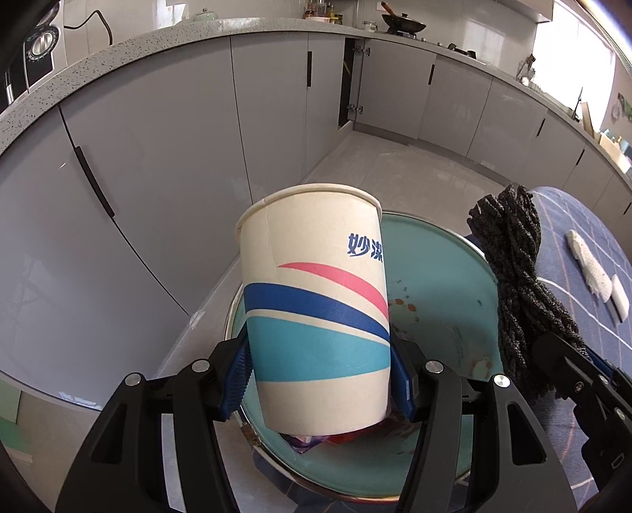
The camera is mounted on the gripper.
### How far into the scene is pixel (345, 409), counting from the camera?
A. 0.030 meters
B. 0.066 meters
B

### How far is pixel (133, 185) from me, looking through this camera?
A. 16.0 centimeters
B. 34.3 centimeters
B

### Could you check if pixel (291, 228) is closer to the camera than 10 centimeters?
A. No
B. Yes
B

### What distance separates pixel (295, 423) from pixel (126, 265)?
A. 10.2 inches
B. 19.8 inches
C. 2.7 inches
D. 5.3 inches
B

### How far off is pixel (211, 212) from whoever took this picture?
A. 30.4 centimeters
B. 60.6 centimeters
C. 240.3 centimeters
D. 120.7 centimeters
B

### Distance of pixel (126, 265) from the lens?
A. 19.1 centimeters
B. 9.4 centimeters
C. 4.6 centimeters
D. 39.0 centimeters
D

